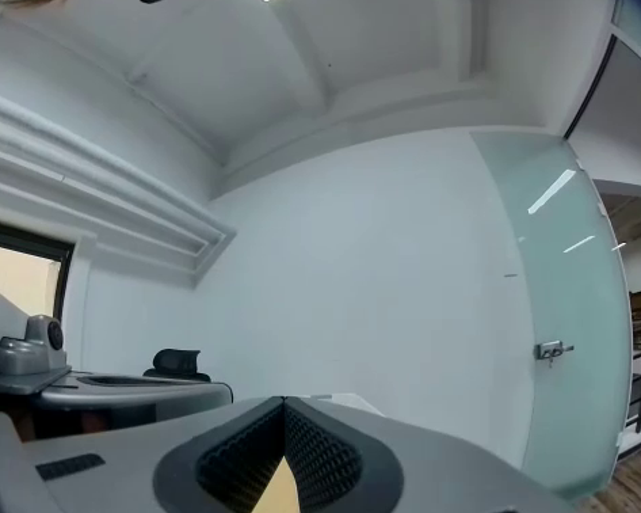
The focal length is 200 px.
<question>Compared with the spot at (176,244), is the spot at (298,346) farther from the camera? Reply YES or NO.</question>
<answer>NO</answer>
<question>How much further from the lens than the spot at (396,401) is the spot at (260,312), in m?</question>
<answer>About 0.396 m</answer>
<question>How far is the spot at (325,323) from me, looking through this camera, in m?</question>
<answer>About 1.174 m</answer>
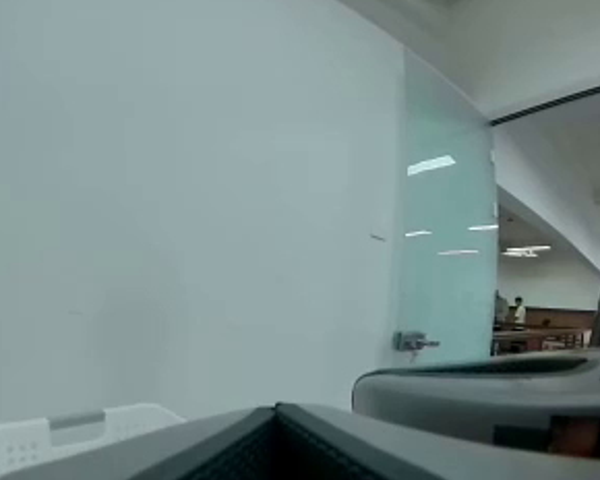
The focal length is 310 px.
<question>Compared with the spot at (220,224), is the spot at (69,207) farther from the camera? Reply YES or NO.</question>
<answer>NO</answer>
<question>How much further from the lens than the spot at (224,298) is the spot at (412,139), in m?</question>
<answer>About 0.400 m</answer>
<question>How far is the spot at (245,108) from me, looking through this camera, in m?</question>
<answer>About 0.998 m</answer>
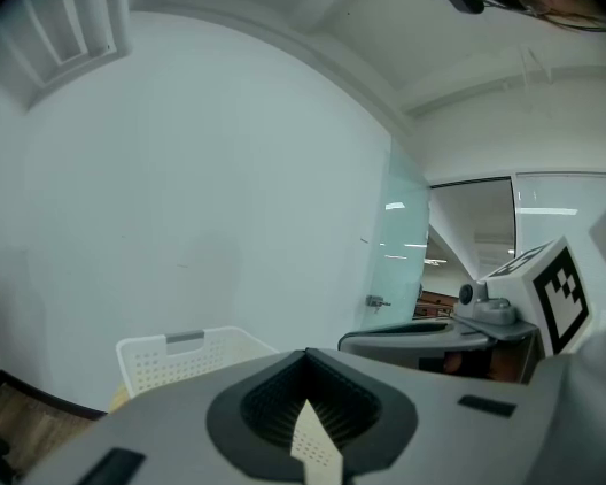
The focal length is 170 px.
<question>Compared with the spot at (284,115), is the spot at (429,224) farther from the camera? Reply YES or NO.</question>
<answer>YES</answer>
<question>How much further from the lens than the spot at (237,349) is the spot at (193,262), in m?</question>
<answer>About 0.323 m</answer>
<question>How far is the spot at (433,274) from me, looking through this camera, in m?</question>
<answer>About 4.505 m</answer>
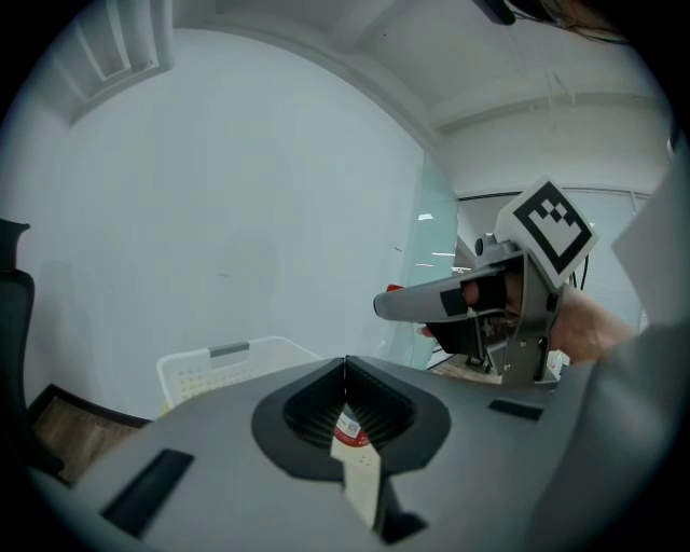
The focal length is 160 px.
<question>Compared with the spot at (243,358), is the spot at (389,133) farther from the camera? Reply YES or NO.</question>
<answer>YES</answer>
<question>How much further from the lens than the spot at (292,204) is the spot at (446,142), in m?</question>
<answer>About 0.981 m</answer>
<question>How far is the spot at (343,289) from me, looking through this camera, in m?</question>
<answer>About 0.956 m</answer>
